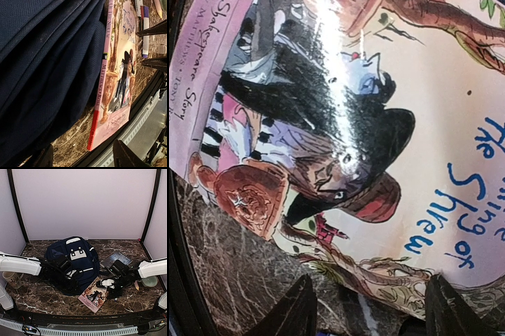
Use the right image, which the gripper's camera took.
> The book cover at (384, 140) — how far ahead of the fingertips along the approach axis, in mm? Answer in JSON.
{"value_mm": 16}
